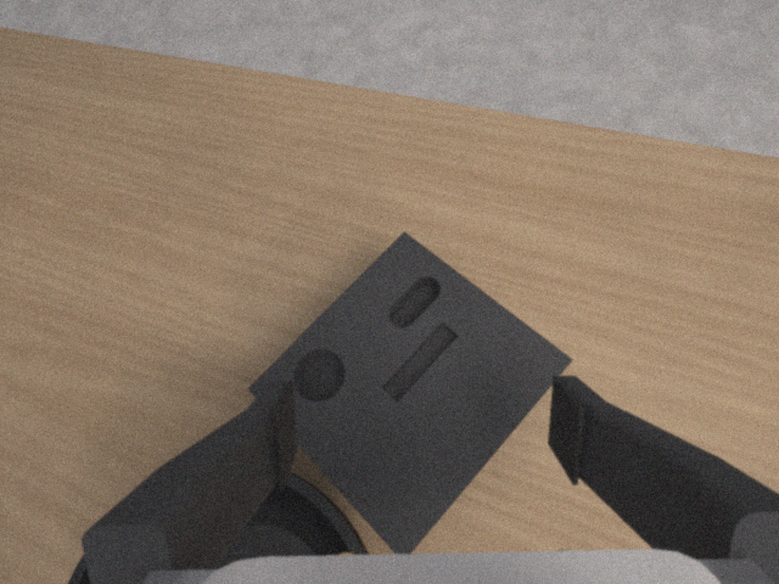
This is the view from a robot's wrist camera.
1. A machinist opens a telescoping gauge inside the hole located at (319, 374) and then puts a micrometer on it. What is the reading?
2cm
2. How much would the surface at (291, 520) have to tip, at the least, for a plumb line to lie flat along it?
54 deg
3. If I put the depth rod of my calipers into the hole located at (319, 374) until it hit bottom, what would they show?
1cm
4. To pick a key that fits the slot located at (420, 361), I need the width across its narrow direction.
1cm
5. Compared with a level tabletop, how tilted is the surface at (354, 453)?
0 deg
